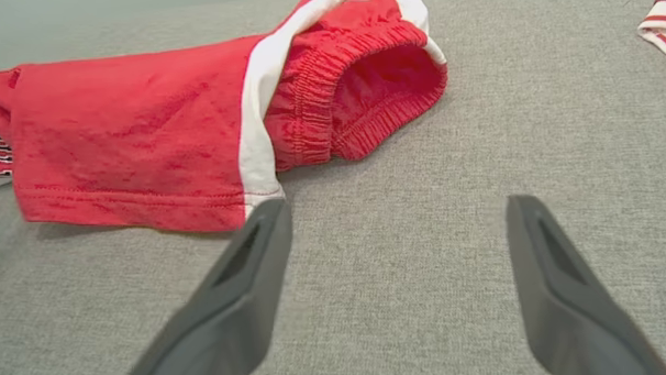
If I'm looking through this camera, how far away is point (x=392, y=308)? 8.8 in
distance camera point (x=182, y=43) 17.4 in
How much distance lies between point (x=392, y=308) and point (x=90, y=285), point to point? 5.9 in
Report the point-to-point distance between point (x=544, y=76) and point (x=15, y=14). 37.5 in
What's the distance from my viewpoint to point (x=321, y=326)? 8.9 in
